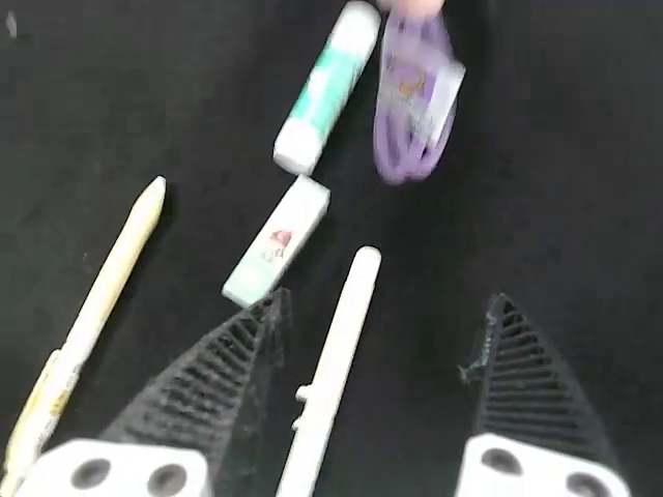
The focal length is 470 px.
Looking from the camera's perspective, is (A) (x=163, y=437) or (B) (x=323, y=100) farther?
(B) (x=323, y=100)

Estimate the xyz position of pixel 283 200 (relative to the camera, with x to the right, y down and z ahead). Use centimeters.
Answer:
(-1.9, -1.9, 20.7)

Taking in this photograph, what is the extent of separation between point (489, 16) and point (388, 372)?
18.6 cm

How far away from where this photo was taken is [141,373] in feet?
0.68

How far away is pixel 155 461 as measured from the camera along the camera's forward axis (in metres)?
0.07

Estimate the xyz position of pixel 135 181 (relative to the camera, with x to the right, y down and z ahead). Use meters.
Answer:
(-0.092, -0.029, 0.227)

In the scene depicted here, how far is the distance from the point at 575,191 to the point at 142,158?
20.7 cm

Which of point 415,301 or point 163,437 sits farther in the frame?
point 415,301

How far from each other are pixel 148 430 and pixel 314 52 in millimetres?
206

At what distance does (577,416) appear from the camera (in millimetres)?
85

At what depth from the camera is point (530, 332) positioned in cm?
10.7

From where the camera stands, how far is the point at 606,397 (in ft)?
0.65

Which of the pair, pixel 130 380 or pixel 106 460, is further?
pixel 130 380

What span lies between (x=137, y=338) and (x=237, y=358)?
0.13 metres

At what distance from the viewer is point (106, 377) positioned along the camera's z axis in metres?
0.21

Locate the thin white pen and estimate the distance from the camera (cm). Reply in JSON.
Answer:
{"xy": [332, 361], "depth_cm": 20.0}

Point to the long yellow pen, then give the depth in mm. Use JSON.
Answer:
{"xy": [91, 310], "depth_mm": 203}

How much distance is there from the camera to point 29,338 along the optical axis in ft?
0.69

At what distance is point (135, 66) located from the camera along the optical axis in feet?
0.79

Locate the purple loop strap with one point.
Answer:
(415, 105)
